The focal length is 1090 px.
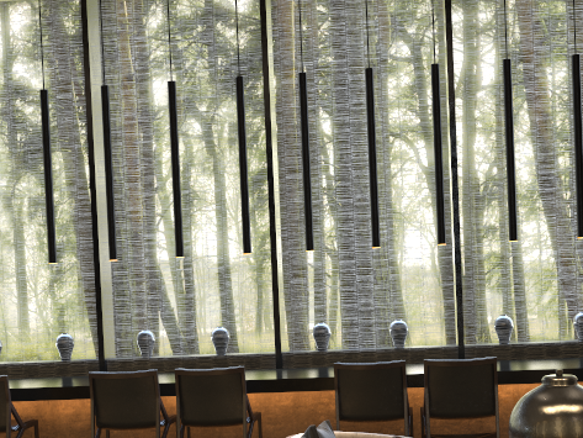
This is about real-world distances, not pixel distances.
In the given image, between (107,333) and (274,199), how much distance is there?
1812 millimetres

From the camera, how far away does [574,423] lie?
3074mm

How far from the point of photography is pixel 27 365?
9.25 metres

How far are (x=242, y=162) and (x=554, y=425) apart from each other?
16.5 ft

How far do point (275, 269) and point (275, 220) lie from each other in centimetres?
41

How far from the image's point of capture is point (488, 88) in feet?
29.5

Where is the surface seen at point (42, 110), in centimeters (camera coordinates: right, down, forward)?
(-181, -78, 807)

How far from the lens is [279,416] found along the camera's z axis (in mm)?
7726

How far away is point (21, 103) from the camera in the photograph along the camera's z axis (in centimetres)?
939

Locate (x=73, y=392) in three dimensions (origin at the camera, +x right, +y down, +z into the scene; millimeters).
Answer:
(-1527, 1215, 7553)

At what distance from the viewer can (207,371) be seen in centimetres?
696

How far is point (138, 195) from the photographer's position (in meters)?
9.23

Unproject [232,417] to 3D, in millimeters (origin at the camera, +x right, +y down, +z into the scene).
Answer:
(-387, 1295, 7035)

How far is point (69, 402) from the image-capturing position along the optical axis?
7.90 meters

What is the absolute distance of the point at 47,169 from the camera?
26.4ft

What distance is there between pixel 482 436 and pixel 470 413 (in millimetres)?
279
